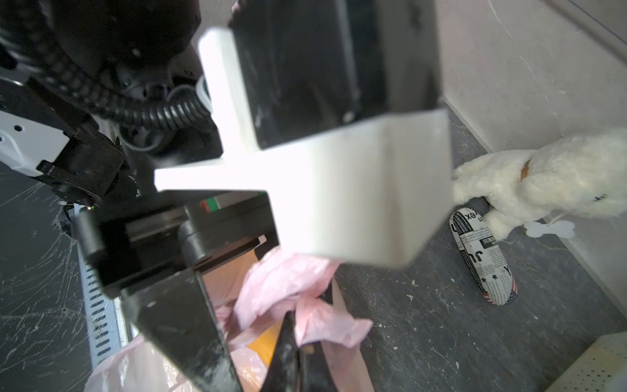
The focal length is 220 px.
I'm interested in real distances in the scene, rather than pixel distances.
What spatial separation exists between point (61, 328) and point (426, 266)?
0.59 meters

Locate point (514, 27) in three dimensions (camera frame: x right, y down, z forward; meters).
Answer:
(0.415, -0.307, 0.429)

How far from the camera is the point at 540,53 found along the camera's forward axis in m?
0.41

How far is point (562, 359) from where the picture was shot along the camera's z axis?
36.8 cm

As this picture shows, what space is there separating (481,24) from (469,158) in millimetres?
264

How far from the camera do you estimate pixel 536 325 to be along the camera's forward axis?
384 millimetres

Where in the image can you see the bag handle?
[288, 288]

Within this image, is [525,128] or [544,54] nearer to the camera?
[544,54]

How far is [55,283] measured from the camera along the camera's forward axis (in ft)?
1.12

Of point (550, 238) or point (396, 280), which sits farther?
point (550, 238)

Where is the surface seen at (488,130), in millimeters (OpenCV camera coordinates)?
(449, -148, 527)

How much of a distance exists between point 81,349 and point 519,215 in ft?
2.33

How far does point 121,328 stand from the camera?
1.079 ft

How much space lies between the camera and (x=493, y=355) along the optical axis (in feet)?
1.18

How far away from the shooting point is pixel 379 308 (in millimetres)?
371

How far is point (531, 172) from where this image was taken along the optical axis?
1.067ft

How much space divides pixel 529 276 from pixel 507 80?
0.37 metres

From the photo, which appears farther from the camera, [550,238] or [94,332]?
[550,238]
